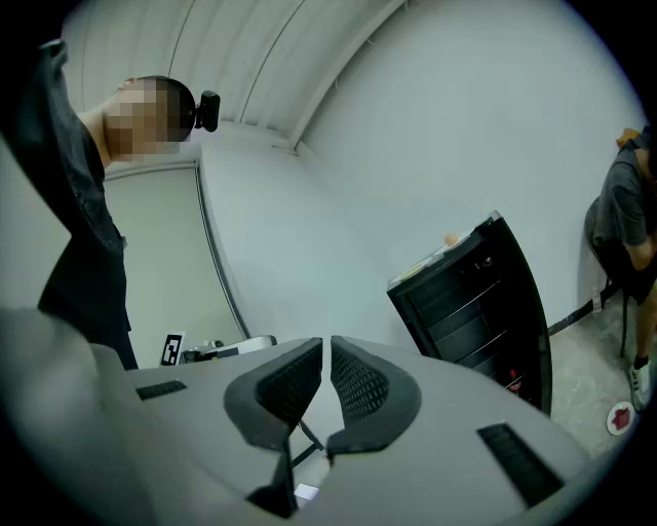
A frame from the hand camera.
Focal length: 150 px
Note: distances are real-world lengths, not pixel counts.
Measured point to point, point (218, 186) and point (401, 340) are 150.7 cm apart.
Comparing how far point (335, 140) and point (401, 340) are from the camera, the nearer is point (401, 340).
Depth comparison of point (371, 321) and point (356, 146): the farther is point (356, 146).
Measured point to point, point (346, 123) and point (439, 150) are 82.0 cm apart.
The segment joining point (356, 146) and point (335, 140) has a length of 26.2 cm.
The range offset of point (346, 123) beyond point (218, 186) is 32.8 cm.
